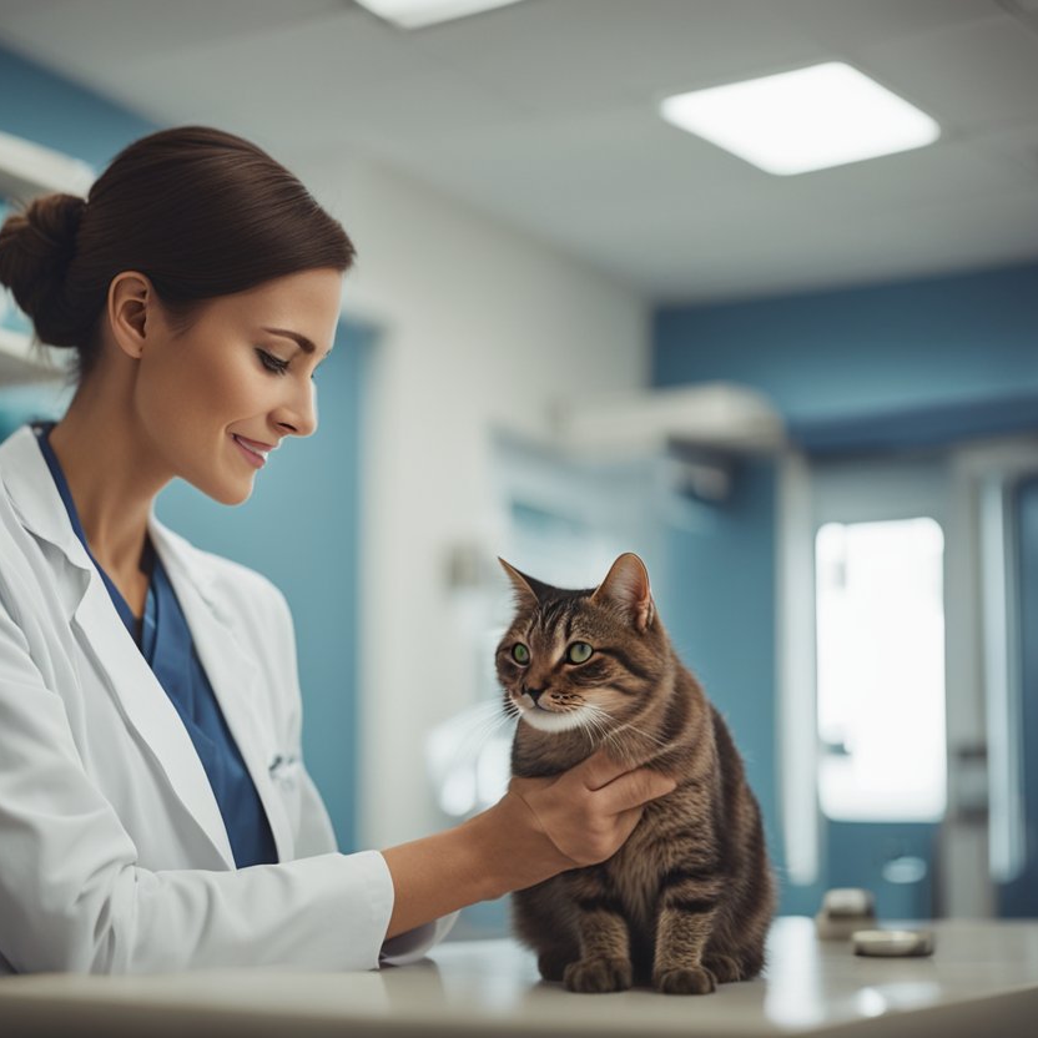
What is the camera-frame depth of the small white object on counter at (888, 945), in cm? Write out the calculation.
Edges: (851, 943), (935, 943)
Physical size parallel to the image plane ≈ 8.0 cm
Size in the image = 935 - 851 = 84 px
Focal length ≈ 1480 px
Depth = focal length · physical size / size in the image = 1480 · 8.0 / 84 = 141.0 cm
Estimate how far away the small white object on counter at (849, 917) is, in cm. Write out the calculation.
Edges: (815, 918), (876, 918)
Physical size parallel to the image plane ≈ 7.3 cm
Size in the image = 876 - 815 = 61 px
Depth = focal length · physical size / size in the image = 1480 · 7.3 / 61 = 177.1 cm
